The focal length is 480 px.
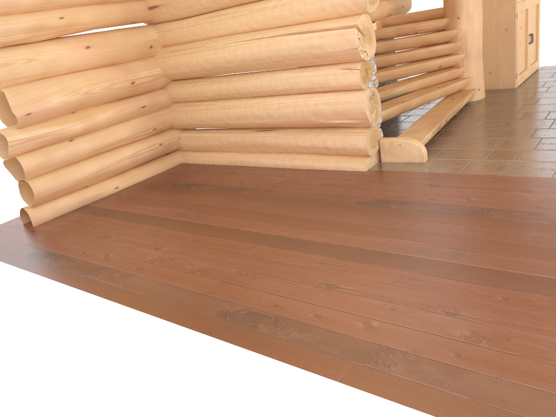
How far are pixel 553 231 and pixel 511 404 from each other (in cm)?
176

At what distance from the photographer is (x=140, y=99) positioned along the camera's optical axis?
6557 mm

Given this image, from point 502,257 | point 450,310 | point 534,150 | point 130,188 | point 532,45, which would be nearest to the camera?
point 450,310

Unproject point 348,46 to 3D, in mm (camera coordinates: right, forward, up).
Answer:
(717, 4912, 1648)

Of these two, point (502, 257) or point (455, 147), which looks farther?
point (455, 147)

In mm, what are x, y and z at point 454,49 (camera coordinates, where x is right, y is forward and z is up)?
(2707, 7398, 2449)

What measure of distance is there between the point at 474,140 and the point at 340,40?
82.2 inches

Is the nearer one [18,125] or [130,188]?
[18,125]

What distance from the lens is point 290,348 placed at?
2736mm

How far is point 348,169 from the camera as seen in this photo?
5.50 m

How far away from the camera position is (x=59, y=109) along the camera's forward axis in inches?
222

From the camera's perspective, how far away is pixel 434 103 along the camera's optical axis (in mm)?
7972

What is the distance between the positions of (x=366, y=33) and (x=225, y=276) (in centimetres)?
296

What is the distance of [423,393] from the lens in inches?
88.8

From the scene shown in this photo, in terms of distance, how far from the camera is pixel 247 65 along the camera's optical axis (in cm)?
578

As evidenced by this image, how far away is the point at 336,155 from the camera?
18.5 feet

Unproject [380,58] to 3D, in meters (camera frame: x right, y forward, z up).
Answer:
(1.55, 7.26, 2.26)

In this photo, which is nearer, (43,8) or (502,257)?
(502,257)

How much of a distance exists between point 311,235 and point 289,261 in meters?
0.45

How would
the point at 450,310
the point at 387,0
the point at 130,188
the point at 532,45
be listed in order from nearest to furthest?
the point at 450,310
the point at 130,188
the point at 387,0
the point at 532,45

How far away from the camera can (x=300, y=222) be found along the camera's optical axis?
436 cm

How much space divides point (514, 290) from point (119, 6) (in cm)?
571

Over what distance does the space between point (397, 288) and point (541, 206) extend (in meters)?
1.60
